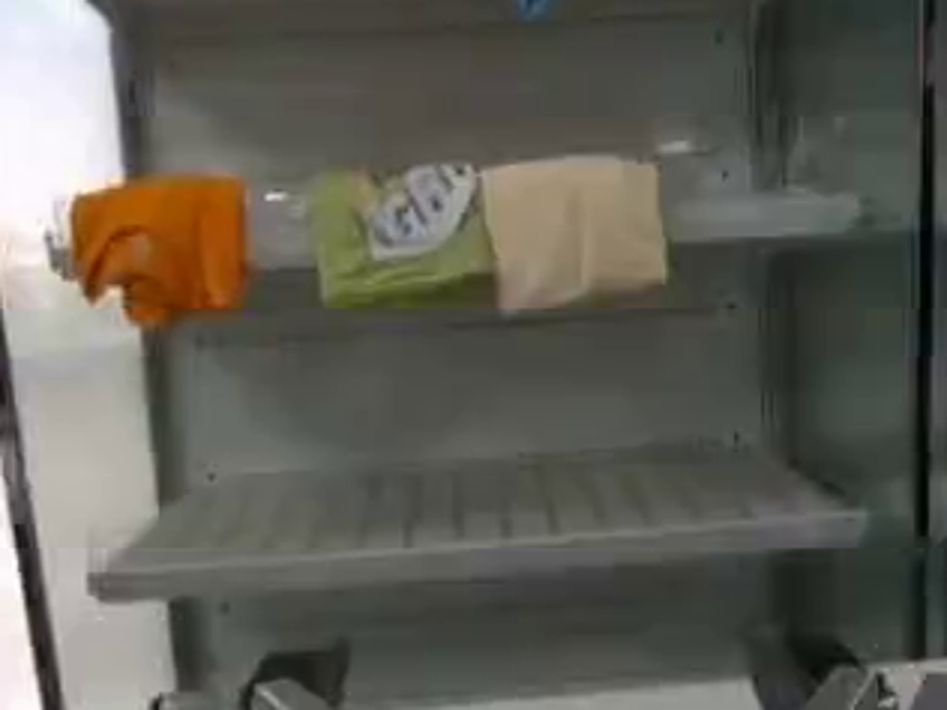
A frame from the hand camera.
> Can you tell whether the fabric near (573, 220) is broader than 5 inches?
Yes.
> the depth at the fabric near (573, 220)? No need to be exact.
108 centimeters.
